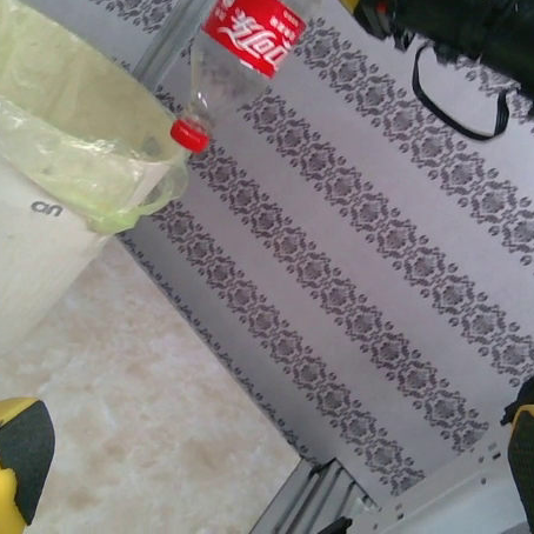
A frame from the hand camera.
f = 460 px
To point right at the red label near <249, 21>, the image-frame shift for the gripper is up.
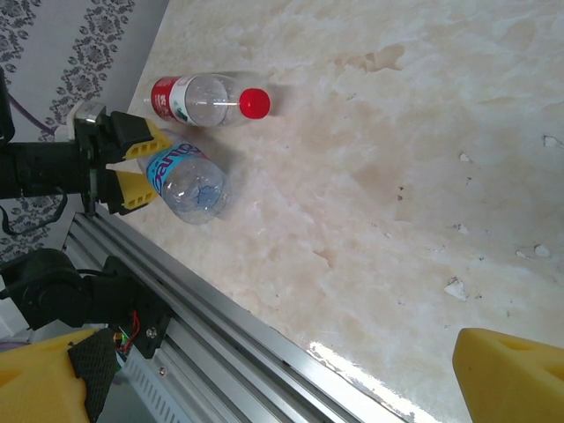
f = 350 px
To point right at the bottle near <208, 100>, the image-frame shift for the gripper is up.
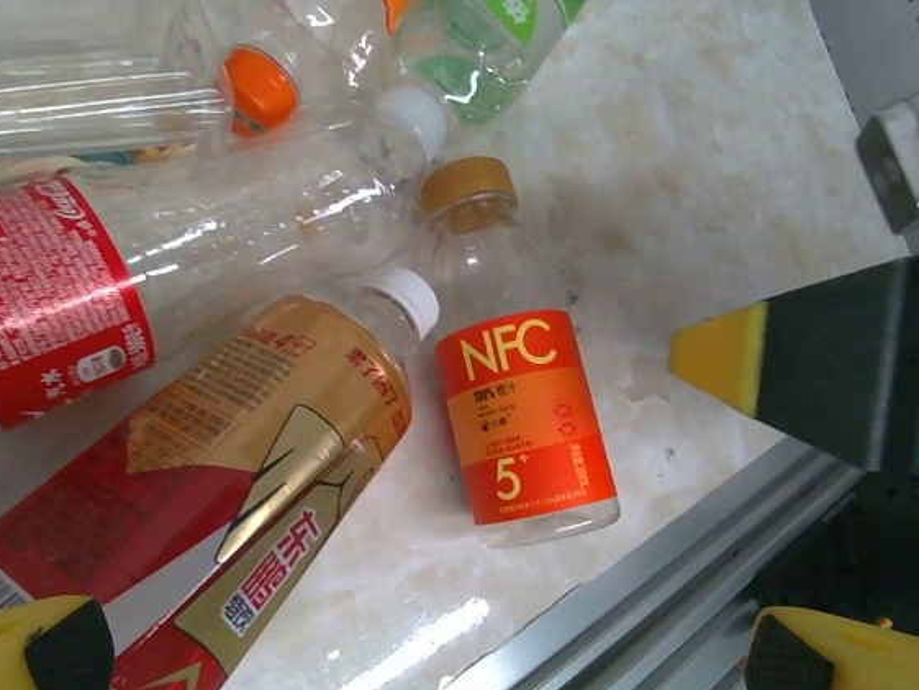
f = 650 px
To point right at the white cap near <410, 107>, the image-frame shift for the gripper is up.
